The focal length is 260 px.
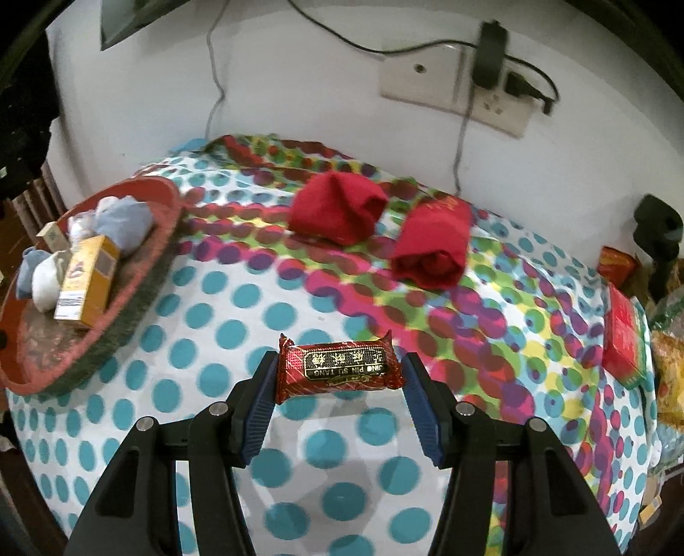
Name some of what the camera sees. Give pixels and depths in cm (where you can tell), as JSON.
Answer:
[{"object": "red snack packet", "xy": [340, 368], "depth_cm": 10.7}, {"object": "tray", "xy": [141, 265]}, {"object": "dotted cloth", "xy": [257, 342], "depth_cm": 17.2}, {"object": "red box", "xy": [624, 342]}, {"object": "socket", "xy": [453, 94], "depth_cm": 20.4}]

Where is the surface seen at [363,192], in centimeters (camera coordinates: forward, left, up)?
(18.7, -1.6, 7.3)

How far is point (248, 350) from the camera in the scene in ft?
0.550

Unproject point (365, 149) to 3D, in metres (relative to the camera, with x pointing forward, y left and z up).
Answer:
(0.303, -0.031, 0.181)

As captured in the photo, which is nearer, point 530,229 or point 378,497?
point 378,497

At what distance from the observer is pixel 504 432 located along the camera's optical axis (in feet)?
0.211

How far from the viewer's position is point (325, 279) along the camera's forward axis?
21.1 cm

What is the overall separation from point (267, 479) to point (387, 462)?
69 mm

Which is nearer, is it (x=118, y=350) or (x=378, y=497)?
(x=378, y=497)

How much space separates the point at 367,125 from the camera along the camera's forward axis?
27.9 cm

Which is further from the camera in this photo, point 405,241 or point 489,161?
point 489,161

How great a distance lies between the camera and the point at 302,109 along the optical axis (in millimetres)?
289

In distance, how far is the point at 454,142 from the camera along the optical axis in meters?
0.250

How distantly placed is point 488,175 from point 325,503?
13.68 inches

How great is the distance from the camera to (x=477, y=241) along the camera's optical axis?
9.77 inches

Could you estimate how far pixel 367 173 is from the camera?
31.4cm

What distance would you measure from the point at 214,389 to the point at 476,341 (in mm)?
188

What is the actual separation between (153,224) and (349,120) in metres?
0.272
